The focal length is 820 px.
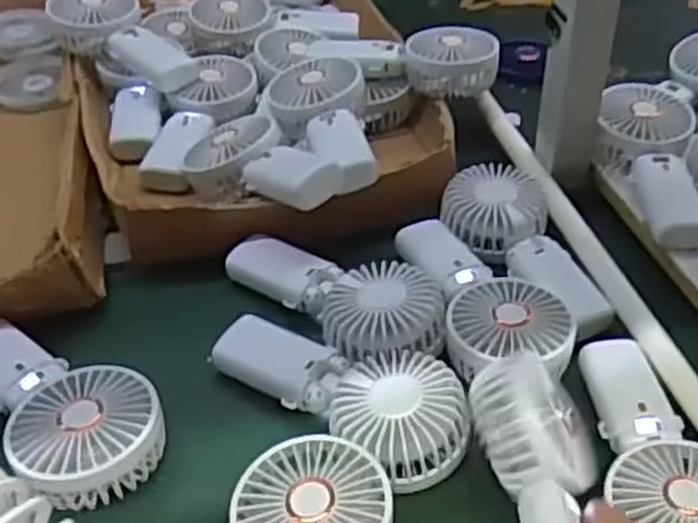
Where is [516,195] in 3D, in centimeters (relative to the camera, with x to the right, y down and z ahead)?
(13.4, -5.3, 64.6)

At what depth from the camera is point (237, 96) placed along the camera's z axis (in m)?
0.796

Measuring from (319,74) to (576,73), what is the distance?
0.735ft

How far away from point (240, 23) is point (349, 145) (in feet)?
0.987

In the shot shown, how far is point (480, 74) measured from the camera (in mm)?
751

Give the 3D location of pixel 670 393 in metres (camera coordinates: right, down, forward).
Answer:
(0.211, 0.087, 0.522)

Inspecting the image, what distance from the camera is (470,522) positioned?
0.542 m

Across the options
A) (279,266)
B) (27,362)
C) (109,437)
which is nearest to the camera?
(109,437)

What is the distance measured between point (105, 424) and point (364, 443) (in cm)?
15.5

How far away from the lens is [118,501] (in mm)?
509

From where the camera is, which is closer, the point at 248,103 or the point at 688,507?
the point at 688,507

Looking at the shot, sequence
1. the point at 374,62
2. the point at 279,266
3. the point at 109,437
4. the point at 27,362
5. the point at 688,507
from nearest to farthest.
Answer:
the point at 688,507
the point at 109,437
the point at 27,362
the point at 279,266
the point at 374,62

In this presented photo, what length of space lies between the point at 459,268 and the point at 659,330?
0.493ft

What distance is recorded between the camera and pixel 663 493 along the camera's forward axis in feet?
1.455

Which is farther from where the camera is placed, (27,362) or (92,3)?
(92,3)

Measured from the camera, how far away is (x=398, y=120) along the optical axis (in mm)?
801

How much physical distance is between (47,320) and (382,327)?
246 millimetres

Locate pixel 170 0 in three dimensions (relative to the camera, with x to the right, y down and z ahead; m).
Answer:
(-0.212, -0.312, 0.993)

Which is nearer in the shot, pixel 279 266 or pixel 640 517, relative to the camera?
pixel 640 517

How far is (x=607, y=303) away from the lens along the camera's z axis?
58.8 centimetres

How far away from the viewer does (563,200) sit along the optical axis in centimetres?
66.3

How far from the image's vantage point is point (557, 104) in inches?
26.23

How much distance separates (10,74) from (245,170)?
0.355 metres
